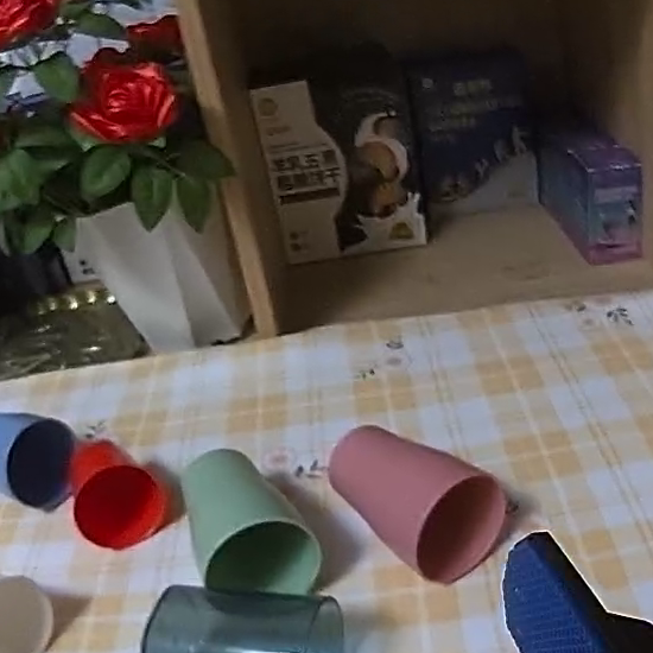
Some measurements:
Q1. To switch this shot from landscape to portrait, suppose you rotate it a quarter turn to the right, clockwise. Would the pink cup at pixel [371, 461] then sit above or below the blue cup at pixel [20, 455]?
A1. below

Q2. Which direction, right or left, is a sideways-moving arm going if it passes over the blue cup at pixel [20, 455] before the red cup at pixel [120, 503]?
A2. right

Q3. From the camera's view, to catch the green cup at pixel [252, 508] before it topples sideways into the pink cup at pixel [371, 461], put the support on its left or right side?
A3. right

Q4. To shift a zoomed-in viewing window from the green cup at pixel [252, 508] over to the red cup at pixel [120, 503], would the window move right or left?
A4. left

